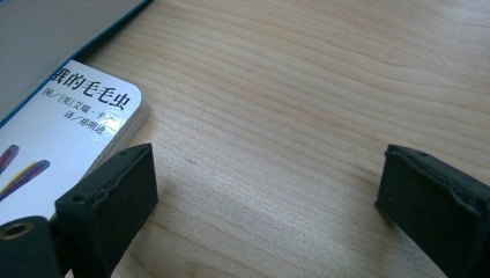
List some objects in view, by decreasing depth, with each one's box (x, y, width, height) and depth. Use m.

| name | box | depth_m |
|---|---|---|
| large blue-edged book | [0, 0, 149, 225] | 0.105 |
| white board book | [0, 60, 148, 165] | 0.099 |

